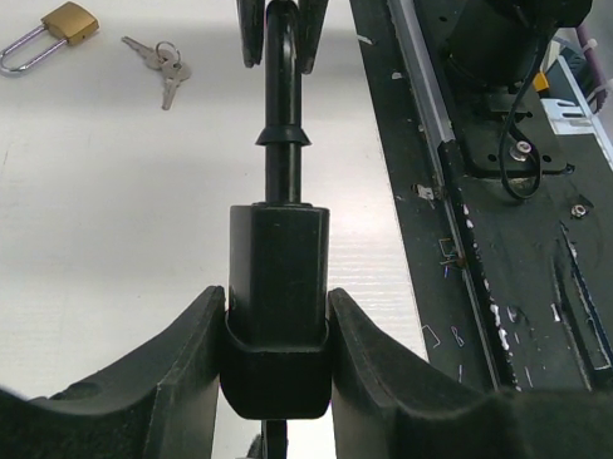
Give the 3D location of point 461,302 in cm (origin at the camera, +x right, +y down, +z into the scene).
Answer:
(9.5, 4.5, 30.4)

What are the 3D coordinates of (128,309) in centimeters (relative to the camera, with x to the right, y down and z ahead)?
(-9.4, 4.2, 25.3)

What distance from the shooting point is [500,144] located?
0.31 meters

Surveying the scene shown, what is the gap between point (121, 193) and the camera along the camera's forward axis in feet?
0.94

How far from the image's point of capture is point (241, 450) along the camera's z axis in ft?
0.75

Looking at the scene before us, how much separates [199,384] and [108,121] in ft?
0.85

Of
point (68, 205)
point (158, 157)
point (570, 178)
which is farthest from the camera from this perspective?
point (570, 178)

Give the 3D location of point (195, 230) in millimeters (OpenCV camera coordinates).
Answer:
(-65, 0, 282)

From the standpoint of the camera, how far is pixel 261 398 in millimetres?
105

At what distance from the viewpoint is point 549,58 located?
408 mm

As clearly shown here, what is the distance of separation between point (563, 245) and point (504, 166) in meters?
0.06

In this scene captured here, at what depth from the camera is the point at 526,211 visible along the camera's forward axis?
321 millimetres

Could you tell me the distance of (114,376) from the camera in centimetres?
8.0

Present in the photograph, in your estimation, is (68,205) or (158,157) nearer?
(68,205)

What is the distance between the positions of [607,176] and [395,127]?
0.15m

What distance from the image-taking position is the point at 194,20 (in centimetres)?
37.1

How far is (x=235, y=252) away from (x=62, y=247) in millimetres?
193

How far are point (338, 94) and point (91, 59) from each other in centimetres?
17.7

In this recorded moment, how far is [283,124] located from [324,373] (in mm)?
58

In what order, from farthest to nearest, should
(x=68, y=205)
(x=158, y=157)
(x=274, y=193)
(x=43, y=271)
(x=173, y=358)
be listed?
(x=158, y=157), (x=68, y=205), (x=43, y=271), (x=274, y=193), (x=173, y=358)

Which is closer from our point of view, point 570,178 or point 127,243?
point 127,243

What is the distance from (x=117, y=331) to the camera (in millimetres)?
246

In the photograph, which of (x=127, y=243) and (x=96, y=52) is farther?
(x=96, y=52)
